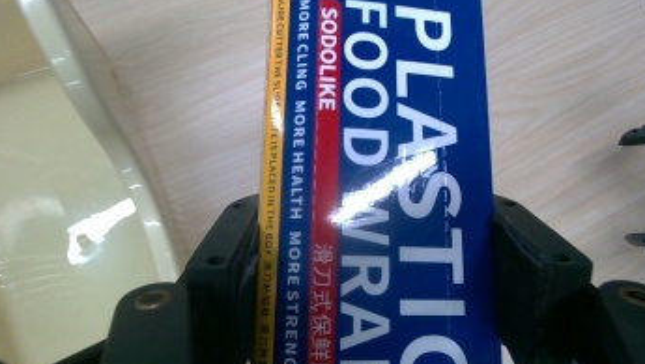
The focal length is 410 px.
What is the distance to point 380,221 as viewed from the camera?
90mm

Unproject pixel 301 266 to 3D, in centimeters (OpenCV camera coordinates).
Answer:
(-0.4, 1.8, 8.6)

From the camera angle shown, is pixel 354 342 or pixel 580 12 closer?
pixel 354 342

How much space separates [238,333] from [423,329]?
0.039 metres

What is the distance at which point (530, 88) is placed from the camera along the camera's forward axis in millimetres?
413

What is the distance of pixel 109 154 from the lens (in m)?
0.190

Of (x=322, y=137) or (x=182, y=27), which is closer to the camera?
(x=322, y=137)

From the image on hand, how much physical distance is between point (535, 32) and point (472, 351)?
431 millimetres

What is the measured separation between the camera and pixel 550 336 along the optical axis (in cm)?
7.3

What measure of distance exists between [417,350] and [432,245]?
0.023 metres

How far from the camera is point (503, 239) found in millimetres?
86

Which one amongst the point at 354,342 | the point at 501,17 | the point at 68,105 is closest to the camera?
the point at 354,342

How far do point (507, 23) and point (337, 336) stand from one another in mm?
429

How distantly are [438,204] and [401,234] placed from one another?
0.011 m

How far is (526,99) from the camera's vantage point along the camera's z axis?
41.1 centimetres

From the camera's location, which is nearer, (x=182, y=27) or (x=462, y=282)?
(x=462, y=282)

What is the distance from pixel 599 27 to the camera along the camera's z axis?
0.435 m

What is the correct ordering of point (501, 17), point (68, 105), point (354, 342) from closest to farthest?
point (354, 342) → point (68, 105) → point (501, 17)

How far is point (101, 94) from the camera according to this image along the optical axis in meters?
0.176

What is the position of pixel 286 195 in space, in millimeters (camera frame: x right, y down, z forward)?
(-8, 3, 89)

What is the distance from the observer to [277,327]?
0.270 feet

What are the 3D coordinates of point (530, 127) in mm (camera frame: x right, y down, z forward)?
(211, -55, 408)

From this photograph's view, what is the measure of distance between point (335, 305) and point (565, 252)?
0.149ft
